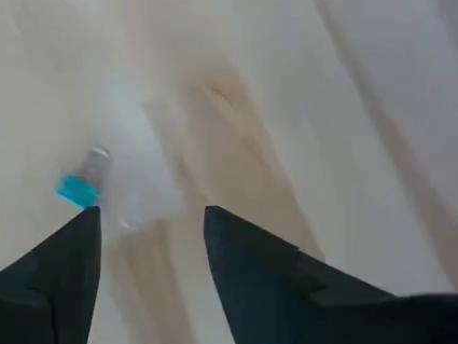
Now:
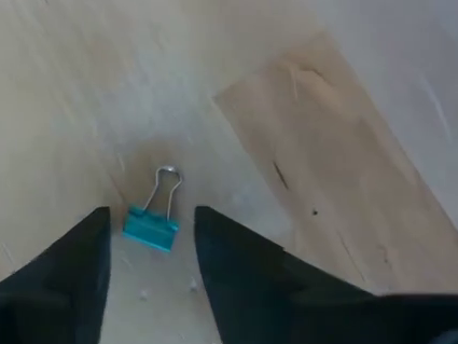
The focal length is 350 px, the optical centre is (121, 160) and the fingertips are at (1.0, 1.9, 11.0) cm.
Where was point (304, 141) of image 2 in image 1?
[205, 147]
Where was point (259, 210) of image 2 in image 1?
[161, 189]
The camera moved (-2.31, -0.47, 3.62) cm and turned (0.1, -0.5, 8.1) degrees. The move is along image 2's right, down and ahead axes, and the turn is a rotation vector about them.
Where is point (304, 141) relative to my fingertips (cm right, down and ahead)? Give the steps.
In image 1: (205, 147)
Lens distortion: small
Corrected for the turn = (205, 147) rotated by (-0.1, 0.5, -8.1) degrees = (206, 136)
Disparity in x = 206 - 304 = -98 px
Pixels from centre = 206 - 121 = 85 px
Depth = (focal length * move right - pixels from centre * move ahead) / disparity = (350 * (-2.31) - 85 * 3.62) / (-98) = (-808.5 - 307.7) / (-98) = -1116.2 / (-98) = 11.4 cm
Right of the camera = (x - centre x) * depth / focal length = (304 - 121) * 11.4 / 350 = 6.0 cm
Down from the camera = (y - centre y) * depth / focal length = (141 - 160) * 11.4 / 350 = -0.6 cm
Offset = (right, down, depth) - fingertips = (6.0, -0.6, 11.4) - (1.0, 1.9, 11.0) = (5.0, -2.5, 0.4) cm
Is that point where the fingertips would close? no
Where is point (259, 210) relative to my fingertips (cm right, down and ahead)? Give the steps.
In image 1: (161, 189)
Lens distortion: small
Corrected for the turn = (161, 189) rotated by (-0.1, 0.5, -8.1) degrees = (168, 183)
Disparity in x = 168 - 259 = -91 px
Pixels from centre = 168 - 121 = 47 px
Depth = (focal length * move right - pixels from centre * move ahead) / disparity = (350 * (-2.31) - 47 * 3.62) / (-91) = (-808.5 - 170.14) / (-91) = -978.64 / (-91) = 10.8 cm
Right of the camera = (x - centre x) * depth / focal length = (259 - 121) * 10.8 / 350 = 4.3 cm
Down from the camera = (y - centre y) * depth / focal length = (210 - 160) * 10.8 / 350 = 1.5 cm
Offset = (right, down, depth) - fingertips = (4.3, 1.5, 10.8) - (1.0, 1.9, 11.0) = (3.3, -0.4, -0.2) cm
Is that point where the fingertips would close? maybe
